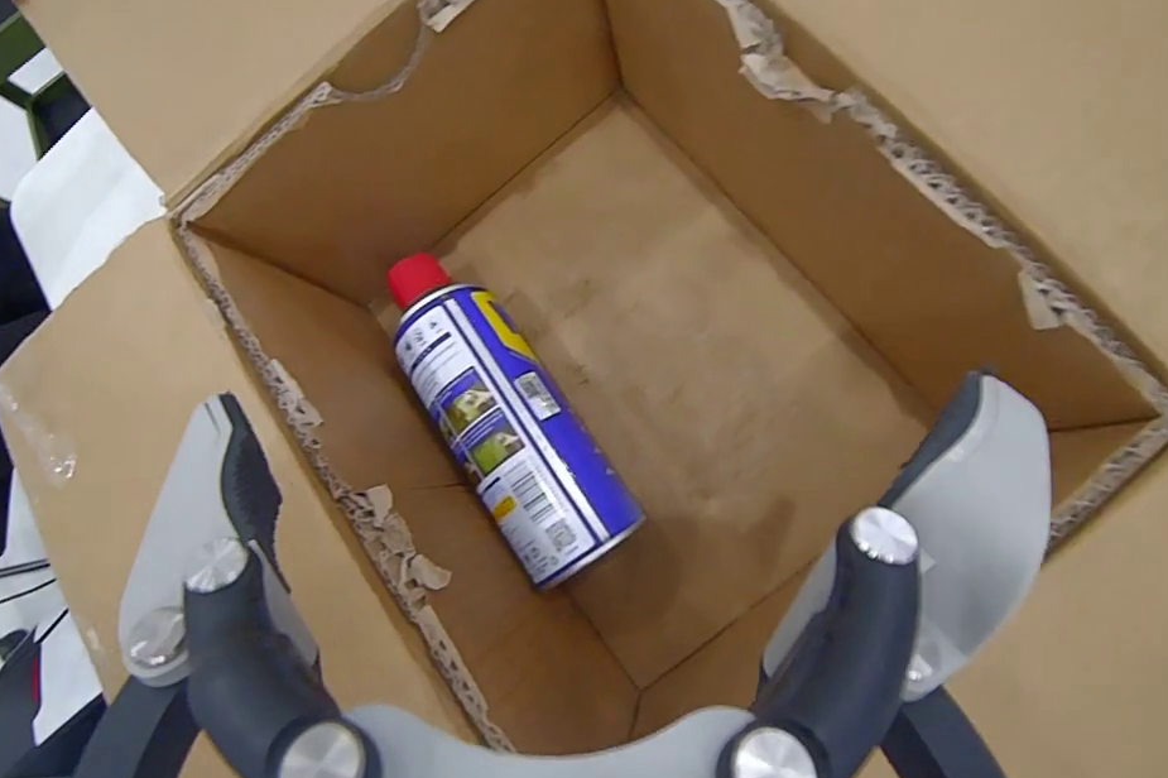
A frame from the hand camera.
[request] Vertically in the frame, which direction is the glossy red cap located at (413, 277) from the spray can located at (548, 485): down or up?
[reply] Up.
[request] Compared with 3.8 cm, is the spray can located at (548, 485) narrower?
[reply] No.
